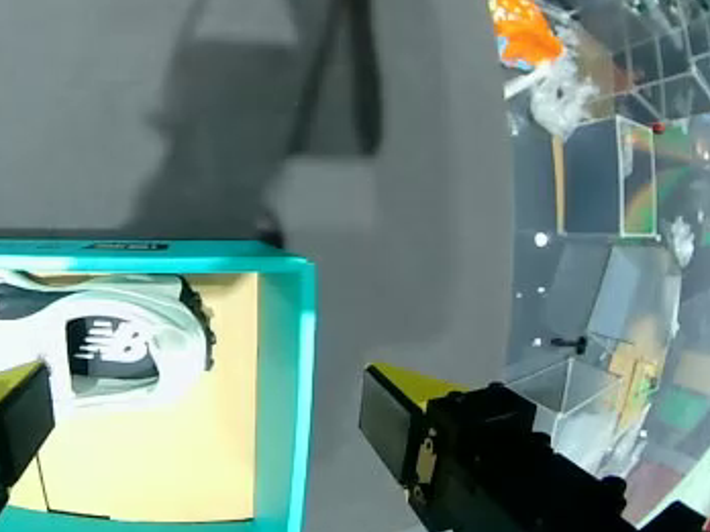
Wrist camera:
[request] What distance is pixel 462,247 from the camera at, in millimeters? Roughly is fine.
[reply] 442 mm
[request] Find the distance between pixel 211,449 and pixel 574,376. Give it in millimeters. Roughly is fine.
[reply] 1799 mm
[request] Depth check: is pixel 211,449 in front of pixel 545,302 from the camera's point of view?
[reply] Yes
[request] Is pixel 574,376 farther from the camera than pixel 292,9?
[reply] Yes
